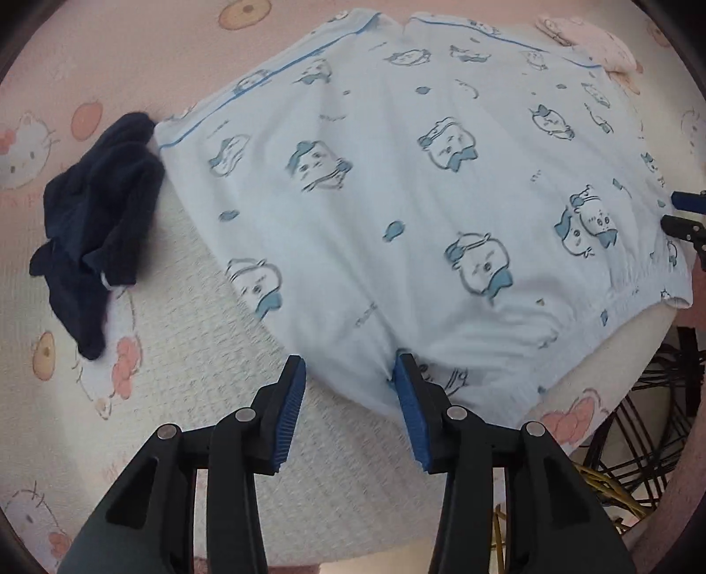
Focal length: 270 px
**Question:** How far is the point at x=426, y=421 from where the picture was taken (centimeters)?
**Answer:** around 7.6 cm

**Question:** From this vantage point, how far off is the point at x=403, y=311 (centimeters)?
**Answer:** around 12.1 cm

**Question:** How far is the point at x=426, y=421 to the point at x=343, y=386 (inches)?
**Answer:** around 2.2 in

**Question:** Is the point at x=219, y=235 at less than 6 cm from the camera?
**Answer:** no

